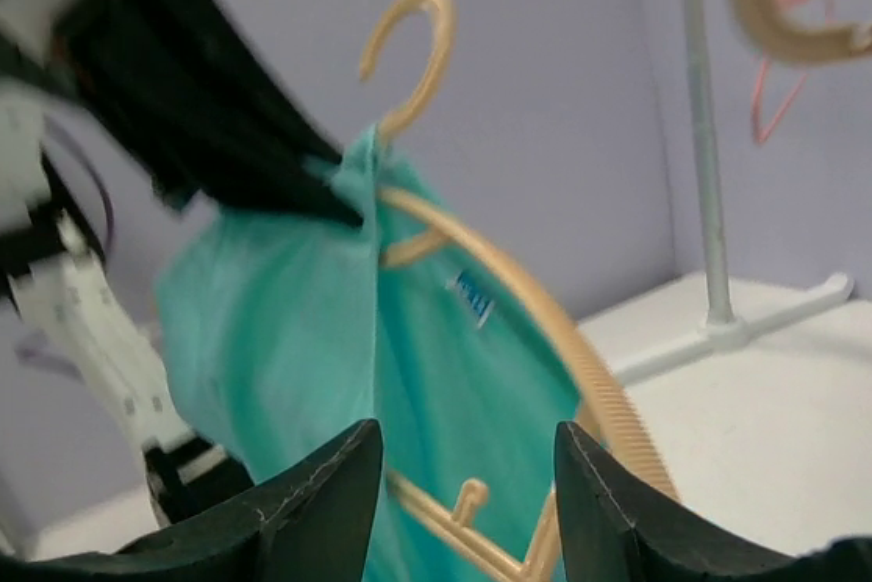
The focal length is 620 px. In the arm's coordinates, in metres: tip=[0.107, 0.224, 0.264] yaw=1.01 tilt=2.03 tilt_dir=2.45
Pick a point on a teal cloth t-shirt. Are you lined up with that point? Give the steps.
Teal cloth t-shirt: at (293, 338)
Going straight down, the gripper lands: below the image
Gap right in the image ≈ -0.089 m
Gap up in the image ≈ 0.132 m
Image right, in the arm's axes = (cos(yaw), sin(yaw)) = (cos(1.01), sin(1.01)) = (0.532, 0.847)
Image up, in the arm's axes = (-sin(yaw), cos(yaw)) = (-0.847, 0.532)
Move = gap right × image right + gap up × image up = -0.089 × (0.532, 0.847) + 0.132 × (-0.847, 0.532) = (-0.159, -0.005) m
New position = tip + move = (0.107, 0.224) + (-0.159, -0.005) = (-0.052, 0.219) m
Distance to move = √((-0.159)² + (-0.005)²) = 0.159 m
Lined up (within 0.02 m)? 0.159 ≥ 0.02, so no
